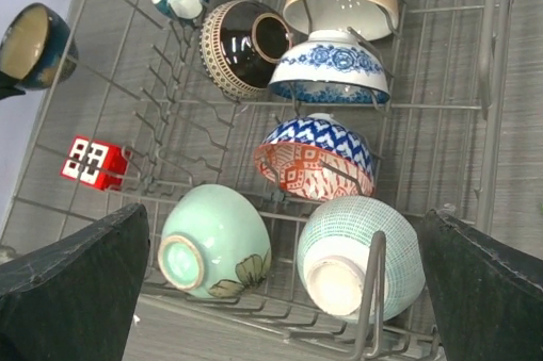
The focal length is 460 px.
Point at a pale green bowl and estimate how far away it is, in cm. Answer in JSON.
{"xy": [213, 256], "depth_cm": 41.3}
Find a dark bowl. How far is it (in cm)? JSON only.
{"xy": [38, 32], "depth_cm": 62.0}
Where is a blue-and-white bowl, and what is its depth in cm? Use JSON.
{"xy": [330, 71], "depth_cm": 39.6}
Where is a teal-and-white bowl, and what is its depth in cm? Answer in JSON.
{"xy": [346, 220], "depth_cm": 36.5}
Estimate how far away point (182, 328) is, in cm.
53.6
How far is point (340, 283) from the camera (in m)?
0.351
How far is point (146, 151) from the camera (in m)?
0.652
